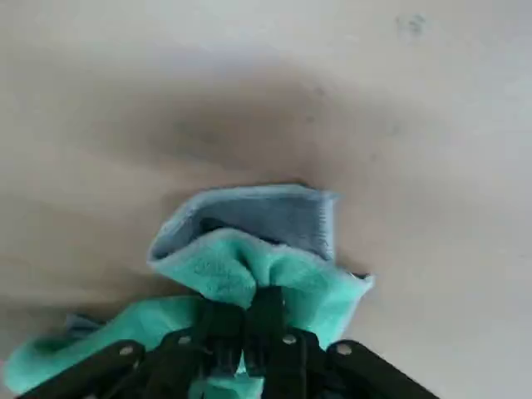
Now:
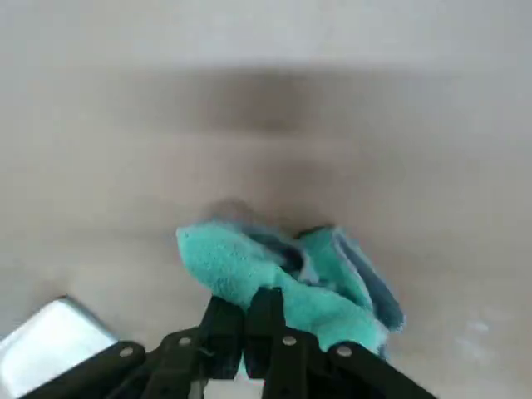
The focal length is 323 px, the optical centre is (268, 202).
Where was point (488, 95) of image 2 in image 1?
out of view
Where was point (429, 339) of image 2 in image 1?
out of view
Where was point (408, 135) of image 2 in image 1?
out of view
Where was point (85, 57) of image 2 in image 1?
out of view
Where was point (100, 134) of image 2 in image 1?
out of view
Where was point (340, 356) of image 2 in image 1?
on the gripper
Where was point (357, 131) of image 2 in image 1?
out of view
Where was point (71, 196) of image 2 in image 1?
out of view
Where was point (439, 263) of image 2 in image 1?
out of view
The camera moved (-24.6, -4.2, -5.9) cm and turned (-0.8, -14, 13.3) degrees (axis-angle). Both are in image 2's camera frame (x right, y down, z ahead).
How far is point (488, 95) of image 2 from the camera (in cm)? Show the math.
Same point in image 1: out of view, so can't triangulate
Depth by eye ≈ 16.8 cm
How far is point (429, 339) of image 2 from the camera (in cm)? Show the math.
Same point in image 1: out of view, so can't triangulate
Depth by eye ≈ 25.1 cm
